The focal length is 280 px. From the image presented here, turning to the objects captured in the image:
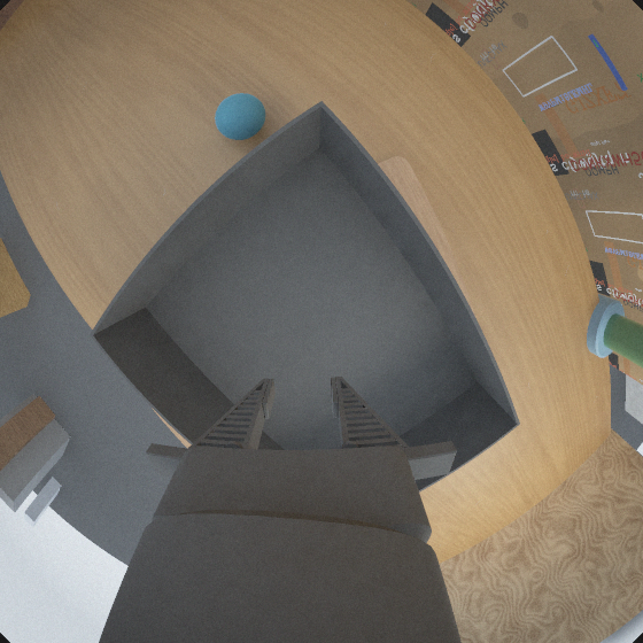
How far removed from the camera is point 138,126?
7.56 inches

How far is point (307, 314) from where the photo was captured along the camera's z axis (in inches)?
9.90

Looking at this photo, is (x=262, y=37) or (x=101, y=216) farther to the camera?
(x=101, y=216)

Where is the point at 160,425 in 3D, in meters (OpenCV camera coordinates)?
(-0.845, 0.544, 1.219)

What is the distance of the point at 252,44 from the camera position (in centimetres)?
17.1

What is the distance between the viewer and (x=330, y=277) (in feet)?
0.793

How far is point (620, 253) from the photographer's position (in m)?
0.289

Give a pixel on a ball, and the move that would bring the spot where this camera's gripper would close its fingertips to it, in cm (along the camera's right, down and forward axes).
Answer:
[240,116], offset (-5.3, -18.8, 3.3)

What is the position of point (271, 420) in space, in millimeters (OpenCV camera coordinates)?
(-55, 108, 287)

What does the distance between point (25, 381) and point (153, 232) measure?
7.399 ft

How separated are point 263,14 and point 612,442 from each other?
3.142 ft

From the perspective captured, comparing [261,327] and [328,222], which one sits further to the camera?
[261,327]

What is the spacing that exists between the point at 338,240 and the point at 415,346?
12.6 centimetres

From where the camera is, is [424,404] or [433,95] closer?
[433,95]

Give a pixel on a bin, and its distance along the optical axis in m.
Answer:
(307, 305), 0.249 m

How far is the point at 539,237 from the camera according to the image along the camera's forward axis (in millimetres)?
234

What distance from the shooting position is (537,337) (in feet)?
0.887

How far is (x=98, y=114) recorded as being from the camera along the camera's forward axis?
0.588ft

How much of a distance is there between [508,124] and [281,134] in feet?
0.827
